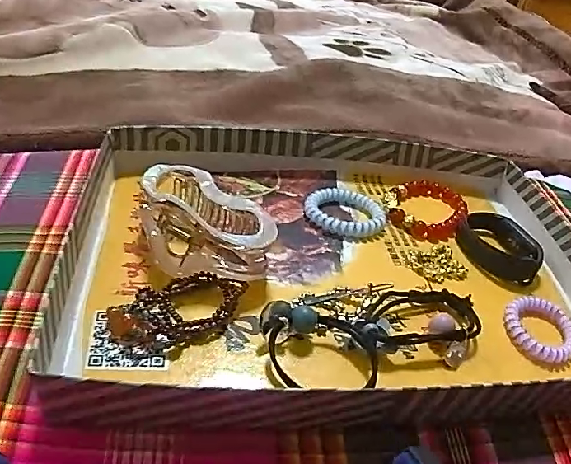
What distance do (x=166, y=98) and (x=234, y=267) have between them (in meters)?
0.397

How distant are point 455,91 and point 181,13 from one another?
0.510 metres

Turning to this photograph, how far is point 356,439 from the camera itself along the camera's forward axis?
0.683ft

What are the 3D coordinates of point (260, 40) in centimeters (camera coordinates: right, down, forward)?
(-3.5, -34.8, 87.6)

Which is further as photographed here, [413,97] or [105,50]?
[413,97]

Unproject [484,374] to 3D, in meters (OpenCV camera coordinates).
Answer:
(0.108, 0.071, 0.247)

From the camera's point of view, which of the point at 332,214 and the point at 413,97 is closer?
the point at 332,214

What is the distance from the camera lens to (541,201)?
361 millimetres

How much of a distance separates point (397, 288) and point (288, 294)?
67mm

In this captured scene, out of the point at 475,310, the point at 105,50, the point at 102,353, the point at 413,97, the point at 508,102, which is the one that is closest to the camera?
the point at 102,353

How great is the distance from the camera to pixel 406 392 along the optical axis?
193mm

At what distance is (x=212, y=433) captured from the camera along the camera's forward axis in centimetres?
19.9

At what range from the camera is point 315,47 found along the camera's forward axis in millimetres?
930

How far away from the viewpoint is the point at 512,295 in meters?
0.306

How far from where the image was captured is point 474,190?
0.413 metres

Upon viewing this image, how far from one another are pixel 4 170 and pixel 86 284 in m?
0.167

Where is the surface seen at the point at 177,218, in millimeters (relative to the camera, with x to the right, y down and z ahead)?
(-56, -7, 260)

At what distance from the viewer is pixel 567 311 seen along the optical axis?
30.6cm

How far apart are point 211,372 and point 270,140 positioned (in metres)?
0.204

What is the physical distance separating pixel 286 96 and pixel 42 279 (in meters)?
0.473

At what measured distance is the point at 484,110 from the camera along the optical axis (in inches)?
31.82

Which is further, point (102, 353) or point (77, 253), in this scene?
point (77, 253)

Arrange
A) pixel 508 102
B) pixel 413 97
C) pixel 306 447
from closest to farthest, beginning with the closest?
pixel 306 447 < pixel 413 97 < pixel 508 102
